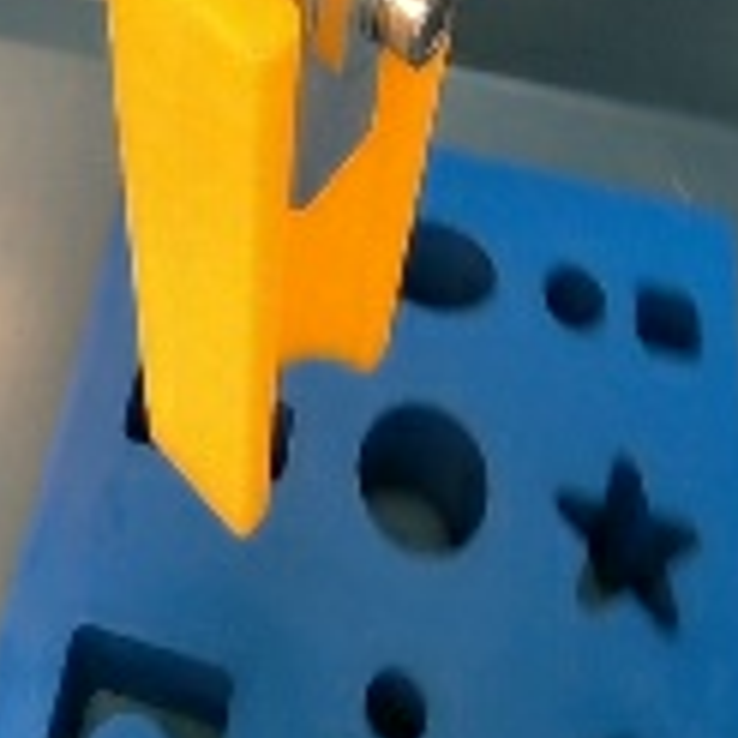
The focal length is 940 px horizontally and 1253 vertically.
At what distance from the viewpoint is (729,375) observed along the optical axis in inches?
13.90

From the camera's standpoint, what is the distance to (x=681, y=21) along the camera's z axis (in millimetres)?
445

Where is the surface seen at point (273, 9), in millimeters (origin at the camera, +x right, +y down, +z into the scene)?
(-11, -32, 110)

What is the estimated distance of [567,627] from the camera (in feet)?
1.00

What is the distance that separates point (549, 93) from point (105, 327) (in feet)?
0.81

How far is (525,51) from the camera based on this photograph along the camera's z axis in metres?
0.46

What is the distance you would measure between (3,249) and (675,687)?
28.5 centimetres

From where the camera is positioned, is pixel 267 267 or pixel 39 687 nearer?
pixel 267 267

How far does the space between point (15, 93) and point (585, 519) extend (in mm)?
291

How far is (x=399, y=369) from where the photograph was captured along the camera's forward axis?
33.4 cm

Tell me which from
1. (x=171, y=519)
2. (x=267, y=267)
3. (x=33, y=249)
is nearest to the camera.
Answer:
(x=267, y=267)

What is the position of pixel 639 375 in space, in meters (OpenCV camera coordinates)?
(0.092, 0.001, 0.347)

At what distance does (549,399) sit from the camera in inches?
13.30

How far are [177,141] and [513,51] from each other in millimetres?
360

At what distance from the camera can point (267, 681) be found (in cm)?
28.4

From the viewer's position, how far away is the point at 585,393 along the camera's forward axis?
341 millimetres

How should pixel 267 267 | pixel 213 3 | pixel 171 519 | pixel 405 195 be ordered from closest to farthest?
1. pixel 213 3
2. pixel 267 267
3. pixel 405 195
4. pixel 171 519

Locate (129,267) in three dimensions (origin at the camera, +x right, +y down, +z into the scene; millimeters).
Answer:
(-88, -28, 334)

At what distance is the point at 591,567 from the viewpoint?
1.167 ft

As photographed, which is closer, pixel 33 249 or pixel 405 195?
pixel 405 195

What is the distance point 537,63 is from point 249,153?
37.0 cm

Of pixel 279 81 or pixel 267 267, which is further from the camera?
pixel 267 267

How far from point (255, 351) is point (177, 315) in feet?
0.05
